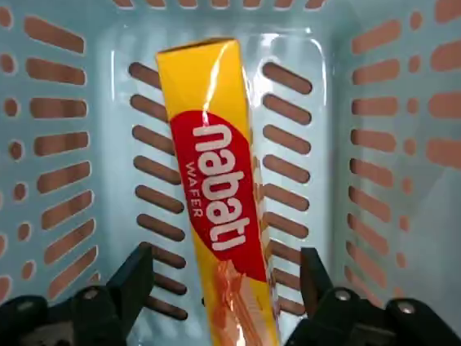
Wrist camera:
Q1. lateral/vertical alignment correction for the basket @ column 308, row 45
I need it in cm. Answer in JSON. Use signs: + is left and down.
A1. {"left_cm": -5.2, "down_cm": -11.8}

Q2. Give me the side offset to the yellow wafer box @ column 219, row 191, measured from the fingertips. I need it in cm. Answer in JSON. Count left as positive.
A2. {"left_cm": 0.2}

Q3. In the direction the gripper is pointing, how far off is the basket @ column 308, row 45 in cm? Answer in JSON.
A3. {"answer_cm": 8.3}

